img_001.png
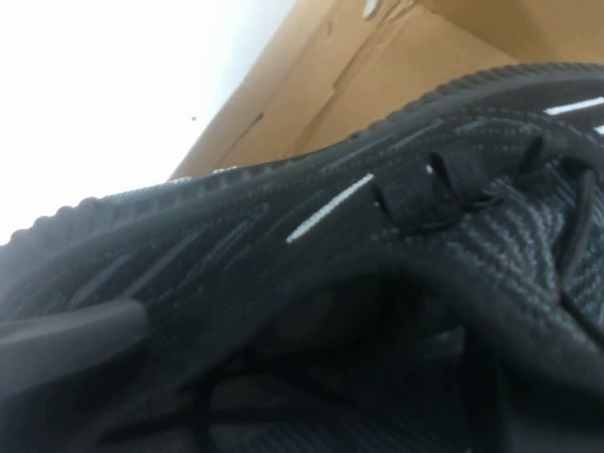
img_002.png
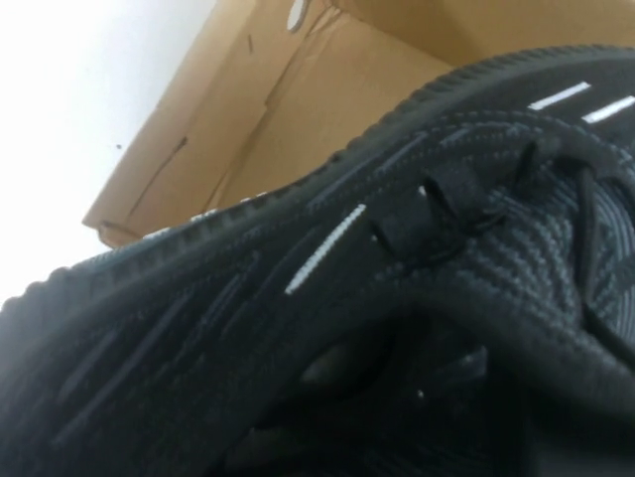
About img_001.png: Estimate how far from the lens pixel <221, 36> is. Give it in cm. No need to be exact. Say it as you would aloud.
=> Forty-two centimetres.
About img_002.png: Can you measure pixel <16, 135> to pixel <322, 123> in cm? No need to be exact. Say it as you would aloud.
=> Twenty-one centimetres.
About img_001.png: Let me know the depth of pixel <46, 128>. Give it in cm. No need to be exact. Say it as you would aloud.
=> Forty-three centimetres.
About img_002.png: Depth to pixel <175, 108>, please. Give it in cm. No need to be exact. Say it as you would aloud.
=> Twenty-seven centimetres.
